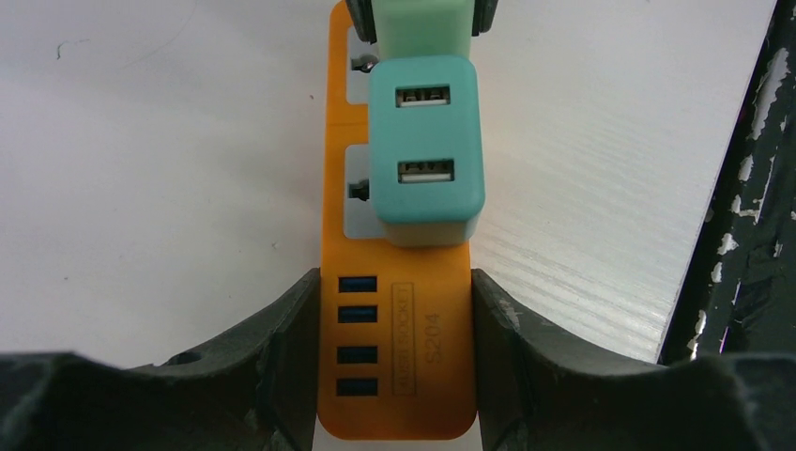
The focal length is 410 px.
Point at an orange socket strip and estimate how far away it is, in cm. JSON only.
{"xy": [402, 398], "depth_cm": 12.0}
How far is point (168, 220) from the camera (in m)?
0.175
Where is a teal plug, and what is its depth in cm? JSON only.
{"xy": [423, 119], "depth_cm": 9.1}
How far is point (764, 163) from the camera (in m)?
0.161
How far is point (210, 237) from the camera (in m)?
0.171
